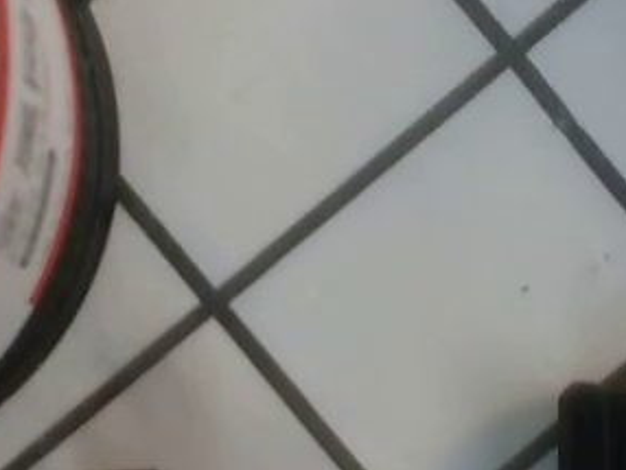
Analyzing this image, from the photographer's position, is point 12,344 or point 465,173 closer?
point 12,344

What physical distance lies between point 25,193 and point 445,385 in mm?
69

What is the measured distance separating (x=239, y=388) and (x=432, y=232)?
3.1 cm

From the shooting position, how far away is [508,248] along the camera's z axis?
0.168m

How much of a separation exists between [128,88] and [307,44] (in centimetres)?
2.3

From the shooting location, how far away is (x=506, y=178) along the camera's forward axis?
0.553 feet

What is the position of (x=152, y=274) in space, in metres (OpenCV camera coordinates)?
(-0.020, 0.005, 0.168)

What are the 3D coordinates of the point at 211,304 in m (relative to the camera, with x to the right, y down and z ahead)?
(-0.013, 0.009, 0.167)

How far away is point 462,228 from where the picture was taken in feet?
0.551

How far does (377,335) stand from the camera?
16.7cm

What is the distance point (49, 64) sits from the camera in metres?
0.124

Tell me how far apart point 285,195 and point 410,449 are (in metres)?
0.036

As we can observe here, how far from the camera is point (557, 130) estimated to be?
16.9cm

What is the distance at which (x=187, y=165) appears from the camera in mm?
169

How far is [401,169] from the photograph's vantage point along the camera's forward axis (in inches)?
6.64

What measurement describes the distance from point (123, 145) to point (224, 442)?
0.131 feet

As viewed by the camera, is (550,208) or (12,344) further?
(550,208)

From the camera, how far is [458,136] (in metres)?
0.169

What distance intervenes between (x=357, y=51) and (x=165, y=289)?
1.52 inches

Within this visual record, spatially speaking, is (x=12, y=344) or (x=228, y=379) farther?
(x=228, y=379)

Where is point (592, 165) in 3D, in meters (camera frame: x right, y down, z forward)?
(0.035, -0.009, 0.169)
